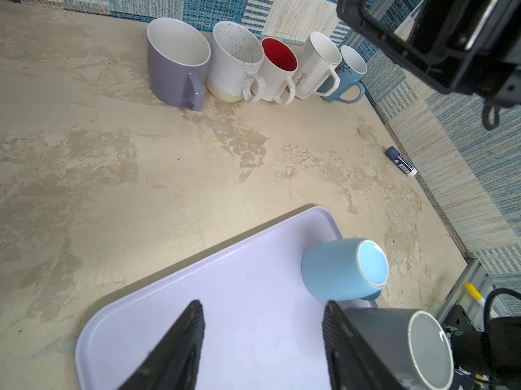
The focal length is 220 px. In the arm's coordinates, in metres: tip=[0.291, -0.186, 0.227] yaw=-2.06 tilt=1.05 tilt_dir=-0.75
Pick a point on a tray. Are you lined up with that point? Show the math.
Tray: pixel (264, 343)
Spot straight below the gripper: (190, 321)
Offset right in the image: about 0.097 m
Offset up in the image: about -0.024 m
Image right, in the arm's axes = (cos(yaw), sin(yaw)) = (cos(-2.06), sin(-2.06)) = (-0.470, -0.883)
Image up, in the arm's axes = (-sin(yaw), cos(yaw)) = (0.883, -0.470)
Move = offset right * image right + offset up * image up = 0.097 * (-0.470, -0.883) + (-0.024) * (0.883, -0.470) = (-0.067, -0.074) m
New position = tip + move = (0.291, -0.186) + (-0.067, -0.074) = (0.224, -0.260) m
Length of the move = sqrt((-0.067)^2 + (-0.074)^2) = 0.100 m
Lined up (within 0.02 m)? 0.100 >= 0.02, so no
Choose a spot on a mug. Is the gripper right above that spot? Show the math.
Mug: pixel (175, 85)
Spot straight below the gripper: (190, 321)
Offset right in the image: about -0.075 m
Offset up in the image: about 0.286 m
Image right, in the arm's axes = (cos(yaw), sin(yaw)) = (cos(-2.06), sin(-2.06)) = (-0.470, -0.883)
Image up, in the arm's axes = (-sin(yaw), cos(yaw)) = (0.883, -0.470)
Move = offset right * image right + offset up * image up = -0.075 * (-0.470, -0.883) + 0.286 * (0.883, -0.470) = (0.288, -0.068) m
New position = tip + move = (0.291, -0.186) + (0.288, -0.068) = (0.579, -0.254) m
Length of the move = sqrt(0.288^2 + (-0.068)^2) = 0.296 m
Lined up (within 0.02 m)? 0.296 >= 0.02, so no
